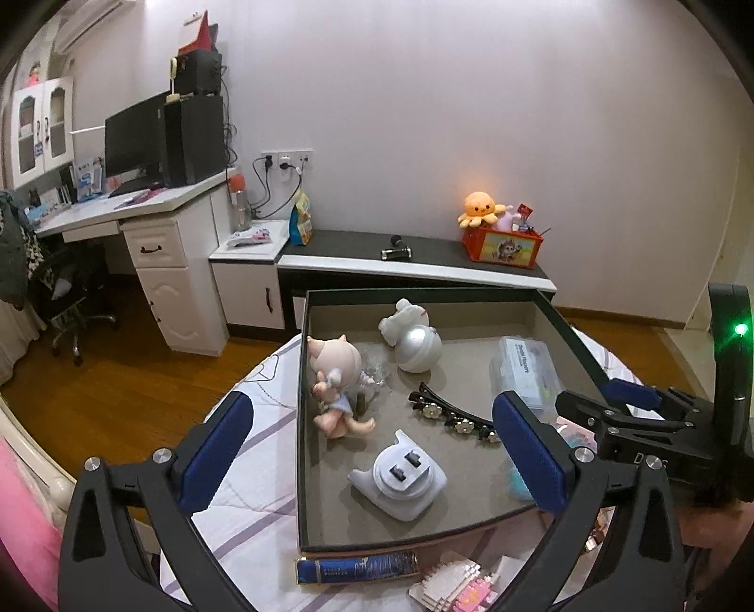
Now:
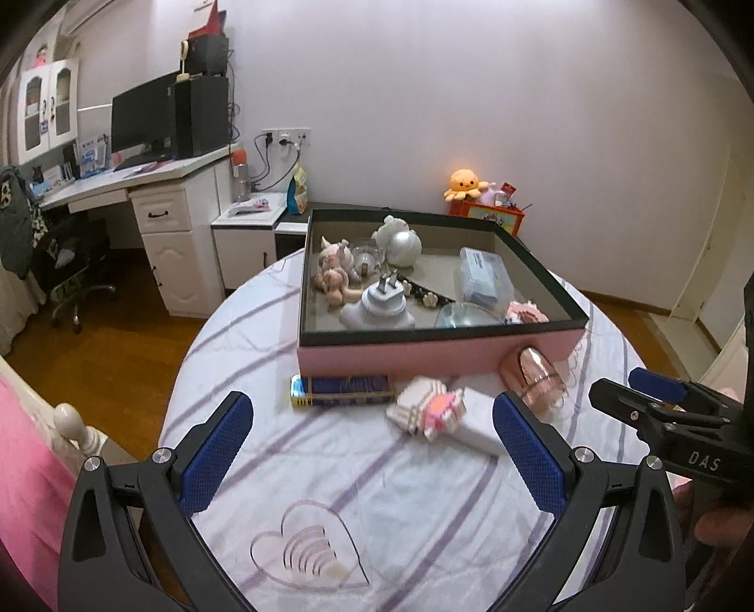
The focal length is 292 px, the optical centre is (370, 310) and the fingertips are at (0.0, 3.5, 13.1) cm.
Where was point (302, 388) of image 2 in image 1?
[309, 573]
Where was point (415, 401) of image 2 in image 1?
[444, 594]
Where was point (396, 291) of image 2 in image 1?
[418, 472]
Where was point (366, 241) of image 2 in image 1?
[373, 334]
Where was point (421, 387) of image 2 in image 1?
[451, 575]
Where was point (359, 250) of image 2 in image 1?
[365, 349]
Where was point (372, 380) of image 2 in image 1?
[392, 559]
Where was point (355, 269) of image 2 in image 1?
[361, 384]
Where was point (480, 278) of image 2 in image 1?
[527, 390]
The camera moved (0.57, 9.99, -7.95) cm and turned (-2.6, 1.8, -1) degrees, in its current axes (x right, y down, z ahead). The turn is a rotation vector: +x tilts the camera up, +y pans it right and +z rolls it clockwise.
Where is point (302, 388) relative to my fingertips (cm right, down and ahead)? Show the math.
In image 1: (309, 573)
Lens distortion: too large to triangulate
Estimated depth ≈ 20.7 cm
Right of the camera ≈ -5.1 cm
Down from the camera ≈ 5.8 cm
From the fingertips = (right, down, depth) - fingertips = (-5.1, 5.8, 20.7) - (0.0, 3.5, 13.1) = (-5.1, 2.3, 7.6) cm
Between the fingers? no
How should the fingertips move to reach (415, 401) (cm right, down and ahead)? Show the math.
In image 1: (444, 594)
Lens distortion: too large to triangulate
Estimated depth ≈ 19.4 cm
Right of the camera ≈ 3.1 cm
Down from the camera ≈ 6.3 cm
From the fingertips = (right, down, depth) - fingertips = (3.1, 6.3, 19.4) - (0.0, 3.5, 13.1) = (3.1, 2.8, 6.3) cm
Between the fingers? no
